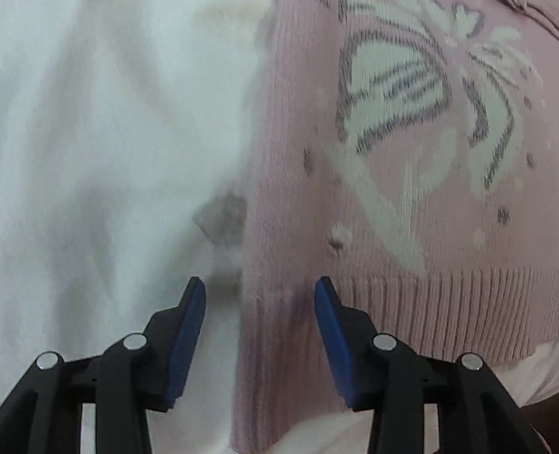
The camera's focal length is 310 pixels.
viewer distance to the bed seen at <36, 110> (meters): 0.108
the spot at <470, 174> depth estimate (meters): 0.166
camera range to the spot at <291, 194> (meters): 0.133
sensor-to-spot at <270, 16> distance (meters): 0.144
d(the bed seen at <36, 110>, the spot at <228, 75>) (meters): 0.102
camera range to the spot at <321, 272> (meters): 0.139
